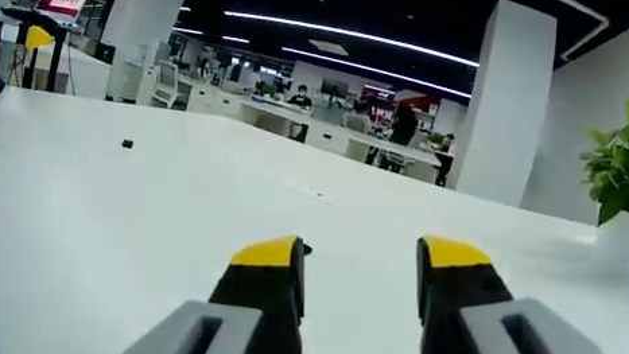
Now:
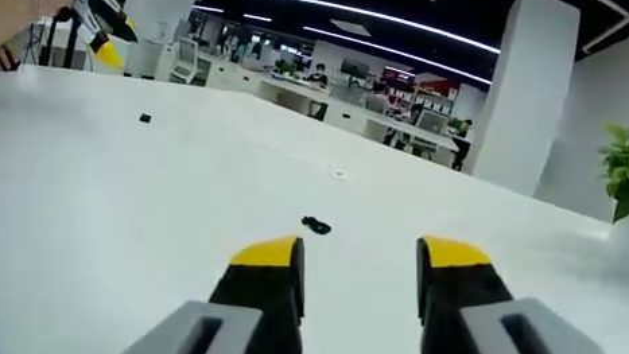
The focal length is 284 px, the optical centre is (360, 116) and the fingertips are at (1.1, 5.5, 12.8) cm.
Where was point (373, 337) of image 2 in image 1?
[367, 344]
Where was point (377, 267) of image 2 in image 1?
[366, 280]
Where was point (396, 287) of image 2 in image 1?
[386, 298]
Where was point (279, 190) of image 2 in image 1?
[263, 208]
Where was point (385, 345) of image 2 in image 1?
[380, 351]
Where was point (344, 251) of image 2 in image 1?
[331, 266]
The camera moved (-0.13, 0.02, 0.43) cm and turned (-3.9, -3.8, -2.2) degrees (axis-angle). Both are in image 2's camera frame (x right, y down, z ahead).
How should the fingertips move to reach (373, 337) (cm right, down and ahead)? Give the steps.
Match in image 1: (367, 344)
Lens distortion: too large to triangulate
Depth ≈ 15.3 cm
Right of the camera ≈ 1.0 cm
Down from the camera ≈ 15.4 cm
Offset = (right, down, depth) - fingertips = (1.0, 15.4, 15.3) - (1.1, 5.5, 12.8) = (-0.1, 9.9, 2.5) cm
Would closing now pinch that exact spot? no
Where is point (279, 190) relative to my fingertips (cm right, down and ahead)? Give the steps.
Match in image 1: (263, 208)
Lens distortion: small
With the camera's turn undone = (263, 208) rotated by (3.9, 3.8, 2.2) degrees = (282, 182)
Disparity in y = 182 - 190 = -8 px, too small to triangulate
Depth ≈ 35.8 cm
Right of the camera ≈ -10.7 cm
Down from the camera ≈ 9.9 cm
Offset = (right, down, depth) - fingertips = (-10.7, 9.9, 35.8) - (1.1, 5.5, 12.8) = (-11.8, 4.4, 23.0) cm
Would closing now pinch that exact spot? no
